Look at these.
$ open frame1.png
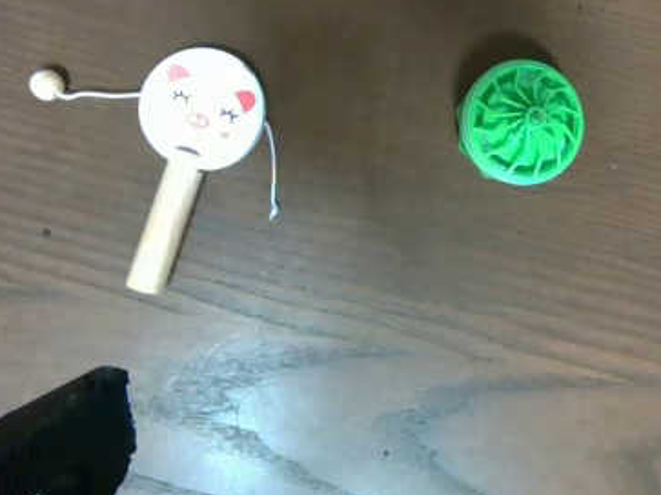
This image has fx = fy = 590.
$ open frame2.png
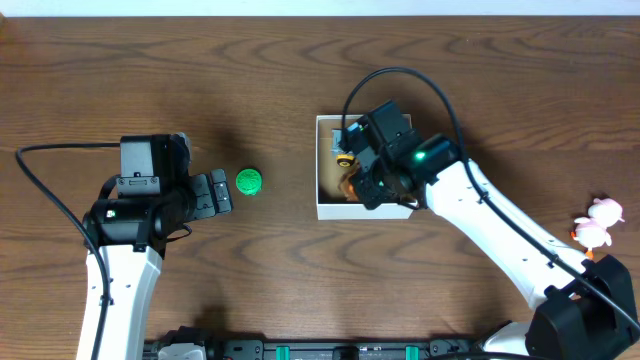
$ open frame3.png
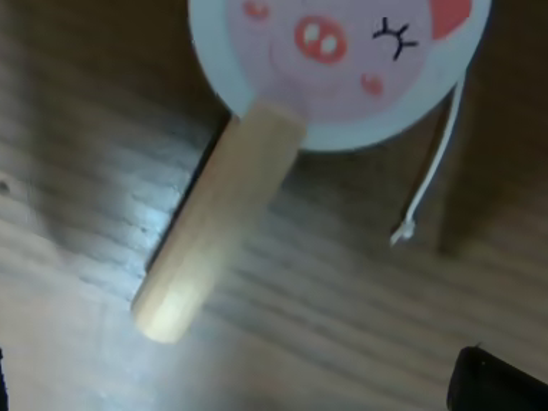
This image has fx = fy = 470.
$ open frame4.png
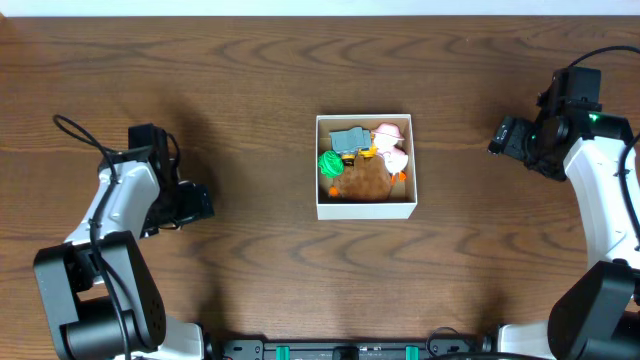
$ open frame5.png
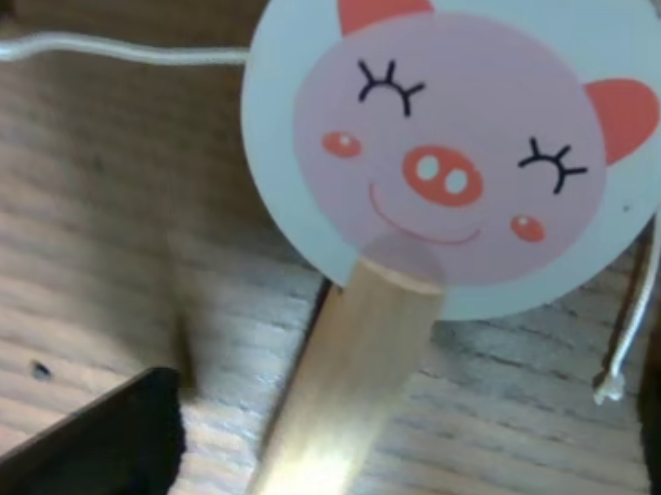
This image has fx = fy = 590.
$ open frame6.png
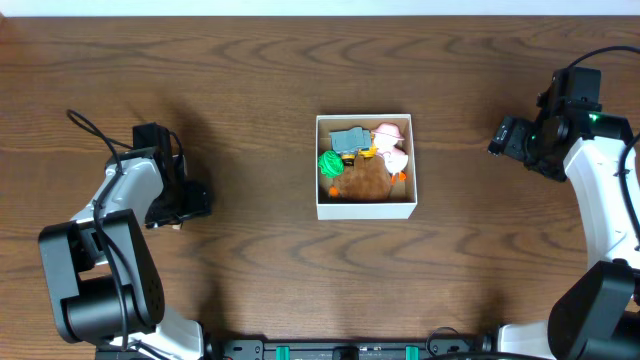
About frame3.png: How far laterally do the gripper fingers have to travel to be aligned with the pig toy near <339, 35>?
0.8 inches right
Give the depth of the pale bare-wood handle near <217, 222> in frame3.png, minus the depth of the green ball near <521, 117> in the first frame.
-5.7 inches
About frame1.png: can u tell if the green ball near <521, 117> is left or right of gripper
right
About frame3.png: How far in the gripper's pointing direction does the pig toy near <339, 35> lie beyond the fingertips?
0.5 inches
